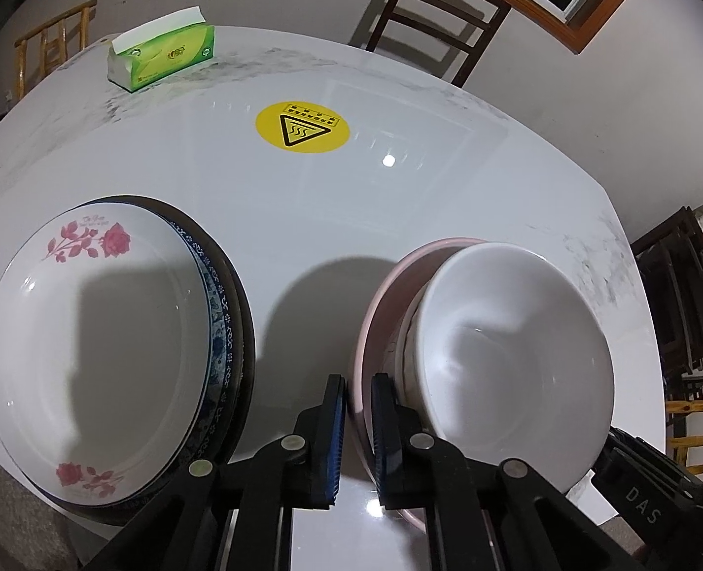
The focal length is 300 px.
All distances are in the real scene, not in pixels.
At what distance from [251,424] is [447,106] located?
1.633 feet

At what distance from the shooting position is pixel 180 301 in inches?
5.72

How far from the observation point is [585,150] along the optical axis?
102.2 centimetres

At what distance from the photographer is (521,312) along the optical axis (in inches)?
5.93

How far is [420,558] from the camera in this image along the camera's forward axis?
136mm

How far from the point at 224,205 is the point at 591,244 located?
0.52 metres

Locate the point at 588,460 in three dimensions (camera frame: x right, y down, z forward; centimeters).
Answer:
(10.7, 7.7, 8.8)

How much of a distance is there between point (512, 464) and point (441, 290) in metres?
0.08

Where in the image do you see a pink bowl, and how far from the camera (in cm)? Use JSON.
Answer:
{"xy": [388, 291], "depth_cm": 13.0}

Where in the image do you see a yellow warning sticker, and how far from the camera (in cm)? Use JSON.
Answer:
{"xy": [302, 128], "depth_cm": 27.8}

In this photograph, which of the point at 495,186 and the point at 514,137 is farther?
the point at 514,137

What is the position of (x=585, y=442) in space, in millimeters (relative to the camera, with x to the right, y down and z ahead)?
(112, 73, 99)

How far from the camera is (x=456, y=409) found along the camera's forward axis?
0.481 ft

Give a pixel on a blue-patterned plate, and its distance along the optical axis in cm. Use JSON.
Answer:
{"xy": [221, 325], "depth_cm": 15.1}

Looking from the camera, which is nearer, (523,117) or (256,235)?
(256,235)

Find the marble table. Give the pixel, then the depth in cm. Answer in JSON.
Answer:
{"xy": [314, 218], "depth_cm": 23.0}

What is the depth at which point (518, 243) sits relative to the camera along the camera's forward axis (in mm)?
299

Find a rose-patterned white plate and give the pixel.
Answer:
(92, 340)

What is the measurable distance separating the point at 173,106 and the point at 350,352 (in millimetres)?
320

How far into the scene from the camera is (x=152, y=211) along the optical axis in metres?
0.15

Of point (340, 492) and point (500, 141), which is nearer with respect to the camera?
point (340, 492)

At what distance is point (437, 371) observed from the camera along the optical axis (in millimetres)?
152

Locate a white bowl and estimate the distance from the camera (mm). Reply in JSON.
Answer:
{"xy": [517, 346], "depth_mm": 155}
